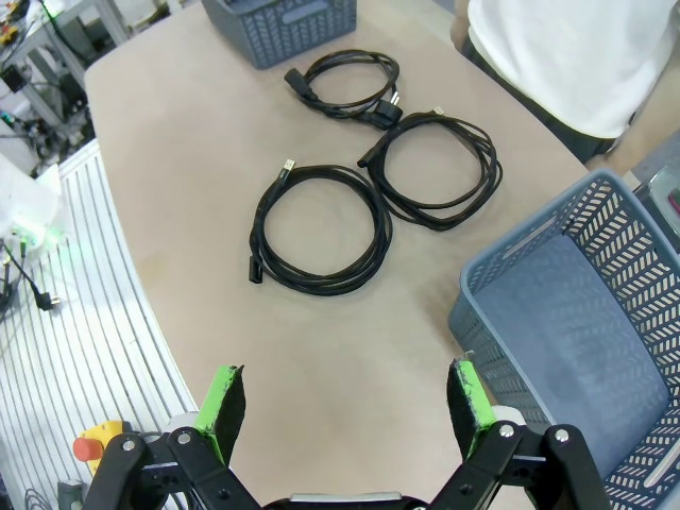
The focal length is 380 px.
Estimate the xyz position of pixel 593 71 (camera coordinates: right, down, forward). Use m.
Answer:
(0.340, -0.257, 0.394)

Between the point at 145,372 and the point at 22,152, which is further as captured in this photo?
the point at 22,152

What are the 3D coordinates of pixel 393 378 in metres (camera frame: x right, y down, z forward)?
(0.056, 0.122, 0.391)

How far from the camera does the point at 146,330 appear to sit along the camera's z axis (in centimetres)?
58.2

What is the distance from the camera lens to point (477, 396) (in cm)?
10.9

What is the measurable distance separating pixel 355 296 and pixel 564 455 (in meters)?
0.352

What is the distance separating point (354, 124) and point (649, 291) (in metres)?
0.438

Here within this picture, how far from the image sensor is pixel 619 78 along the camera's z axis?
375 millimetres

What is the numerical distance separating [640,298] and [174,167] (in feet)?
2.104

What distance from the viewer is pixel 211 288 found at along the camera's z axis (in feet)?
1.462

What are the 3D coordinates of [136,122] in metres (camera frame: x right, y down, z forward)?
(-0.350, -0.240, 0.568)

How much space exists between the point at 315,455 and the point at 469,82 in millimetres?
561

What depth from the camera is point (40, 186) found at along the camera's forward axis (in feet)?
2.095

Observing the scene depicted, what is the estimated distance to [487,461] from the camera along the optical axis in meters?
0.081

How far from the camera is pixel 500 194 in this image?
1.511ft

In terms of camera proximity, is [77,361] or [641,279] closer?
[641,279]

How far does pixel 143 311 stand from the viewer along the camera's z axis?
1.949 feet

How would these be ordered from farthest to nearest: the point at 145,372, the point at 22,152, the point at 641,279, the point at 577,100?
the point at 22,152, the point at 145,372, the point at 577,100, the point at 641,279

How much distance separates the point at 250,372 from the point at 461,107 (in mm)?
460

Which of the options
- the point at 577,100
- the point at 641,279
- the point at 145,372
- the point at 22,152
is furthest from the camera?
the point at 22,152

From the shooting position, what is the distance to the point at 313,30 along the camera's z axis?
0.554m

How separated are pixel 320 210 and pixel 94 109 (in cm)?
52.7

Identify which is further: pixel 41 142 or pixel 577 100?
pixel 41 142
